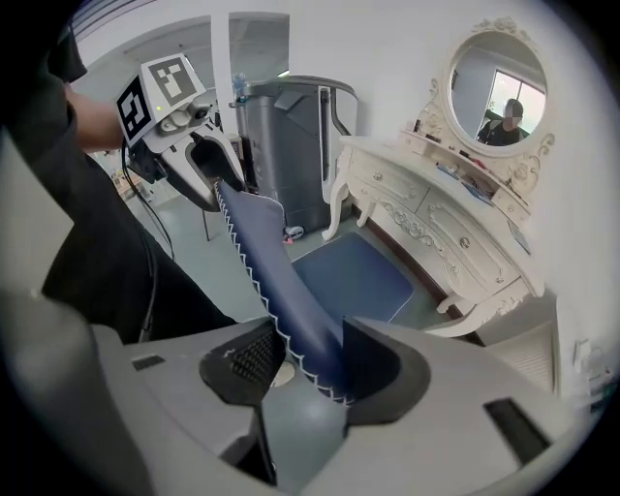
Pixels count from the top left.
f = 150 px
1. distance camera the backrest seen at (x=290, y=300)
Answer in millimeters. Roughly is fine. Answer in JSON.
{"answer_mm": 94}
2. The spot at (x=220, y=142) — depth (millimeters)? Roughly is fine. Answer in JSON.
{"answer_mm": 163}
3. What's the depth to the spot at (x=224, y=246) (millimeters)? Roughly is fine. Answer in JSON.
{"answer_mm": 1107}
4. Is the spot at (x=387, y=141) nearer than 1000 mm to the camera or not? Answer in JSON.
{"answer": true}
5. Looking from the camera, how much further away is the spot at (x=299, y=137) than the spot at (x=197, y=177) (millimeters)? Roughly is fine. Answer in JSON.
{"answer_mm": 550}
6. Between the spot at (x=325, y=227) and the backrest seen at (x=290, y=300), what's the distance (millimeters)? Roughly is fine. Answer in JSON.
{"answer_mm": 1190}
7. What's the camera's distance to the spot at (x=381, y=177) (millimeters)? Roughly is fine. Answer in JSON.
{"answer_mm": 545}
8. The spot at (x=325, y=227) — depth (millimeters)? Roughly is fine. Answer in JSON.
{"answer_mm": 1261}
